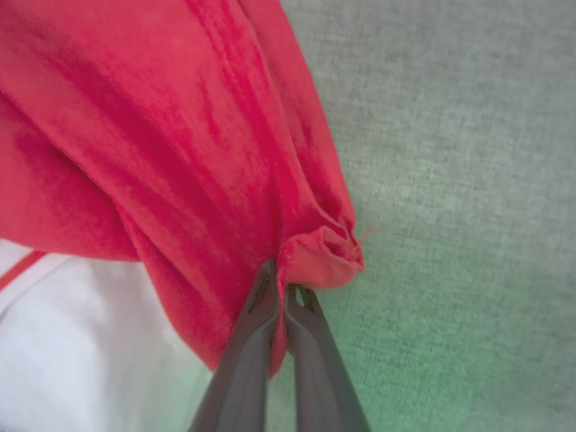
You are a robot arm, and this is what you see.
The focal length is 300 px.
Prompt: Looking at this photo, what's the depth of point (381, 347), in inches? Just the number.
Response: 4.1

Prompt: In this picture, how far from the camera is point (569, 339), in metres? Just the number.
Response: 0.098

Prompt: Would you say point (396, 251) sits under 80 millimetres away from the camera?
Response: no

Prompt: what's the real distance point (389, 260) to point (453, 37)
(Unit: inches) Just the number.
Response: 2.8

